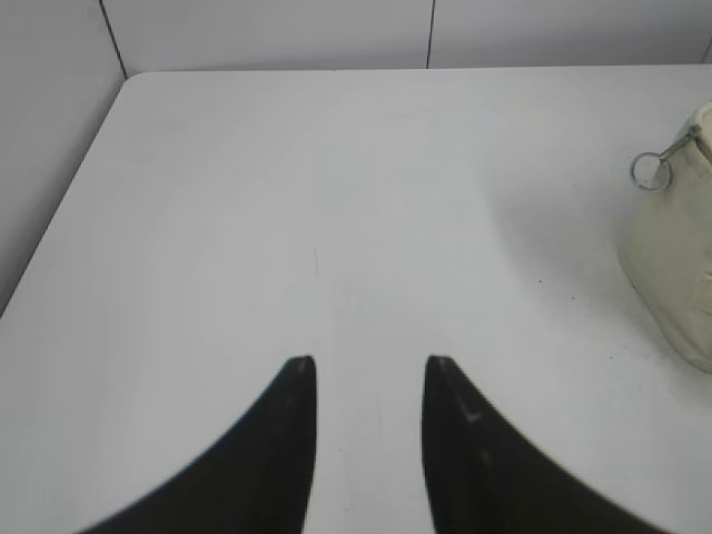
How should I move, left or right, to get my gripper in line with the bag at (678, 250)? right
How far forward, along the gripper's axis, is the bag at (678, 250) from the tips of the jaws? 25.9 cm
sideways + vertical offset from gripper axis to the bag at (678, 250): 22.0 cm to the right / 6.7 cm down
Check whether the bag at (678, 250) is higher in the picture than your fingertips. yes
